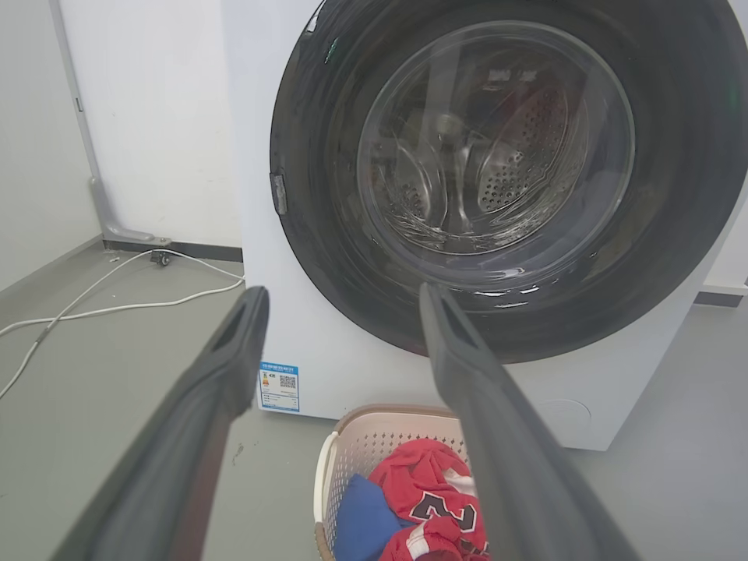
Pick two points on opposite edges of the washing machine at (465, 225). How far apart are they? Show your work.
Actual size ≈ 55.1 cm
Endpoints: (242, 225), (728, 225)
Size in pixels = 728 - 242 = 486 px
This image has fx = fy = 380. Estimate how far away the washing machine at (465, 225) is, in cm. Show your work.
Depth = focal length * actual size / size in pixels = 380 * 55.1 / 486 = 43.1 cm
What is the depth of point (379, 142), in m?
0.47
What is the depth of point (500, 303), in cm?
48.6
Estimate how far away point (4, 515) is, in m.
0.53
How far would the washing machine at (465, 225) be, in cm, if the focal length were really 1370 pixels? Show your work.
Depth = focal length * actual size / size in pixels = 1370 * 55.1 / 486 = 155.3 cm
